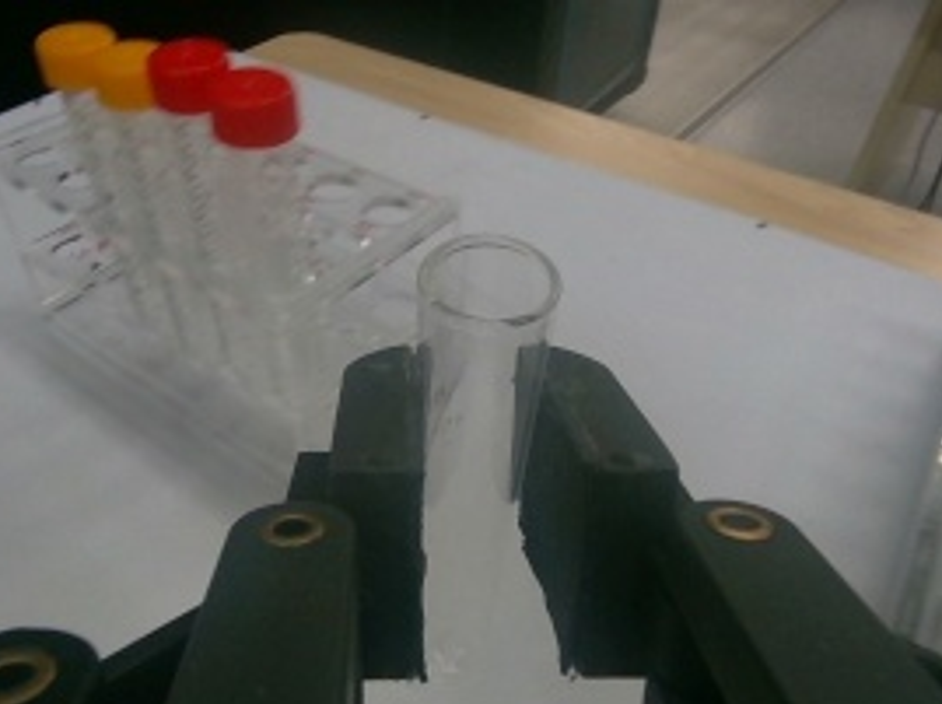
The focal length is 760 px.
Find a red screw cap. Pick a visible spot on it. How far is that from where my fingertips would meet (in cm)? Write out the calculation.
Where the fingertips would meet: at (476, 464), depth ≈ 11.2 cm
Red screw cap: at (253, 99), depth ≈ 16.9 cm
Ahead = object depth - fingertip depth = 16.9 - 11.2 = 5.7 cm
Right of the fingertips ≈ -4.5 cm
Down from the fingertips ≈ -7.8 cm
Straight-line distance = sqrt(ahead^2 + right^2 + down^2) = sqrt(5.7^2 + (-4.5)^2 + (-7.8)^2) = 10.7 cm
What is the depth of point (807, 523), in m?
0.25
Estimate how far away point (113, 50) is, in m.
0.20
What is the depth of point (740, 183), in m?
0.43
